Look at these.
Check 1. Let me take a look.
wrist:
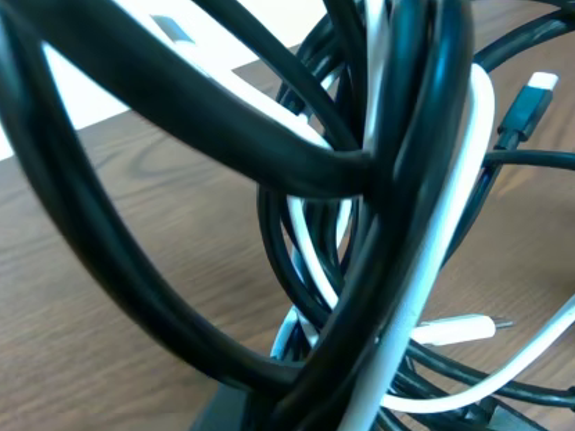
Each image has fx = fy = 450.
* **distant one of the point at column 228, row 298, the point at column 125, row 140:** the point at column 125, row 140
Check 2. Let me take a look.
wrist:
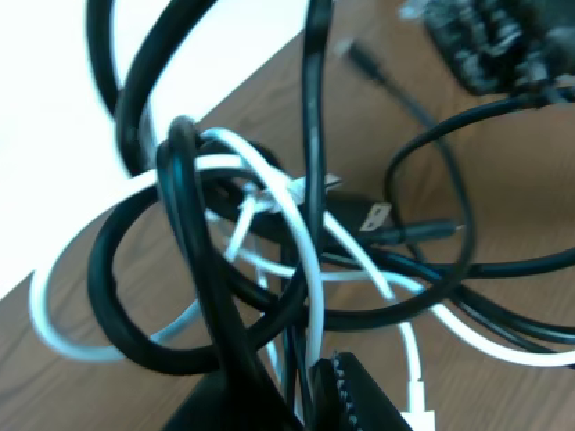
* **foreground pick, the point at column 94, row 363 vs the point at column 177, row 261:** the point at column 94, row 363
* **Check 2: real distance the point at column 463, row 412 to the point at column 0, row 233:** 0.480 m
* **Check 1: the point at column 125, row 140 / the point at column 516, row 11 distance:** 0.602 m
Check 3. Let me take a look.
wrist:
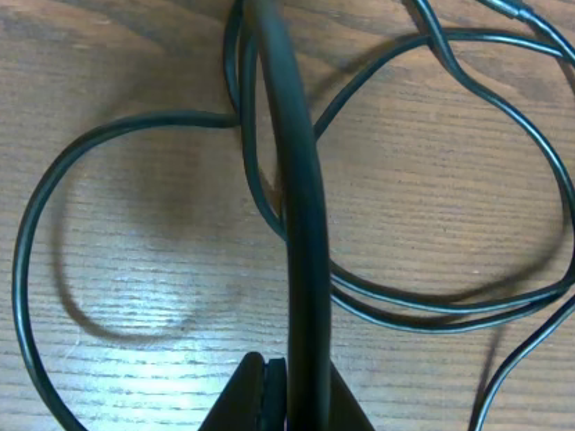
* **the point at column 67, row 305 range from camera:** 0.181 m
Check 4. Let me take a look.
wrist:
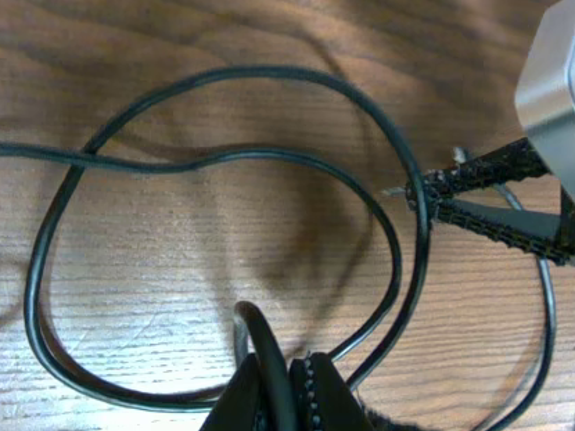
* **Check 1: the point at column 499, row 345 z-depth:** 0.364 m
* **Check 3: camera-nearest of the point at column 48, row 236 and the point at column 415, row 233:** the point at column 48, row 236
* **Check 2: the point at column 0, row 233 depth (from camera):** 0.482 m
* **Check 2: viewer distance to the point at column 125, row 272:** 0.485 m
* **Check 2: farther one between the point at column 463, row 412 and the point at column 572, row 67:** the point at column 463, row 412
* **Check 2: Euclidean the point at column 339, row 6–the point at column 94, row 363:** 0.676 m
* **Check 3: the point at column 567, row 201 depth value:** 0.221 m
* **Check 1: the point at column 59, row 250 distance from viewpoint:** 0.427 m
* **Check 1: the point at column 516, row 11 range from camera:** 0.682 m
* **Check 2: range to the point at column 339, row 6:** 0.780 m
